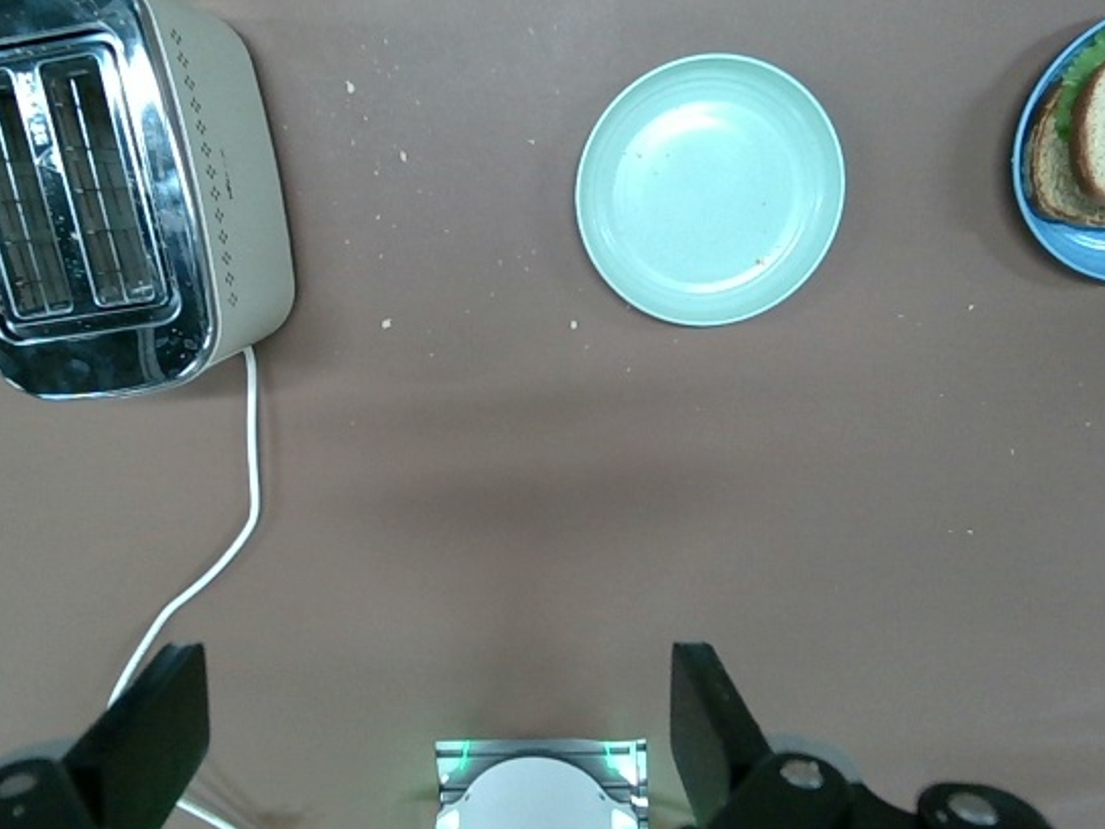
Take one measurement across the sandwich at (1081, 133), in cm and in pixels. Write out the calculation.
Real size ≈ 12.4 cm
Endpoints: (1081, 49), (1081, 226)
Size in pixels = 226 - 49 = 177 px
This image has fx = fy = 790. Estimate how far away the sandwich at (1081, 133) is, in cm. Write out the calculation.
Depth = focal length * real size / size in pixels = 790 * 12.4 / 177 = 55.3 cm
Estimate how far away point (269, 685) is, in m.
0.728
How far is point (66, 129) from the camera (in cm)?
45.1
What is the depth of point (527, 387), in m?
0.648
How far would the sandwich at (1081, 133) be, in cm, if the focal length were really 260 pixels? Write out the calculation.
Depth = focal length * real size / size in pixels = 260 * 12.4 / 177 = 18.2 cm
